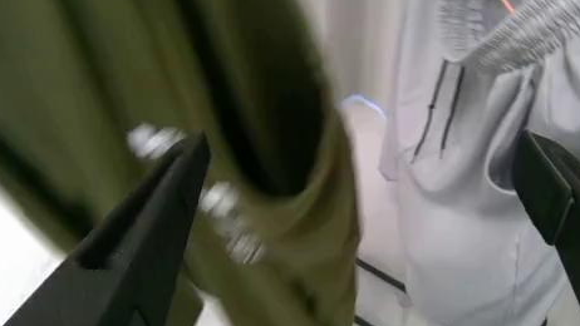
<question>How far away from the viewer does pixel (353, 6) sit?
[1] 127.5 cm
[2] 71.2 cm</question>
<answer>[1]</answer>
<question>distance from camera to pixel (333, 20)?
[1] 612.0 cm
[2] 283.9 cm
[3] 61.1 cm
[4] 131.7 cm</question>
<answer>[4]</answer>
<question>what is distance of pixel (495, 266) to the camera
[1] 39.1 cm
[2] 20.4 cm</question>
<answer>[1]</answer>
<question>Which object lies further away from the lens, pixel (561, 172) or pixel (516, 221)?
[1] pixel (516, 221)
[2] pixel (561, 172)</question>
<answer>[1]</answer>
<question>Of pixel (412, 252) and pixel (446, 90), which is a longer way from the camera?
[1] pixel (412, 252)
[2] pixel (446, 90)</question>
<answer>[1]</answer>
